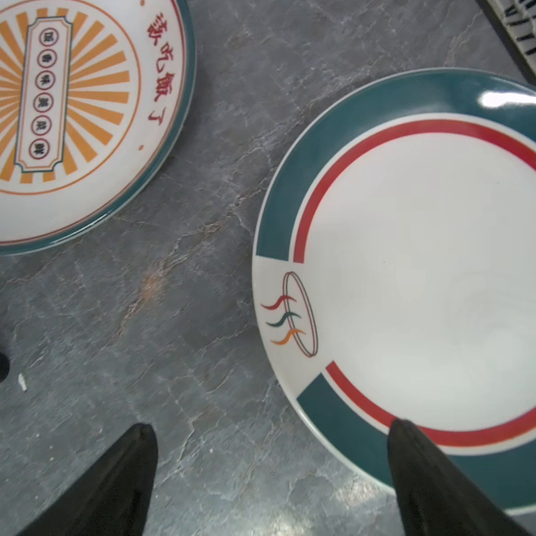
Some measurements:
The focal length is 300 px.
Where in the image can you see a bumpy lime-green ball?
no bumpy lime-green ball in this image
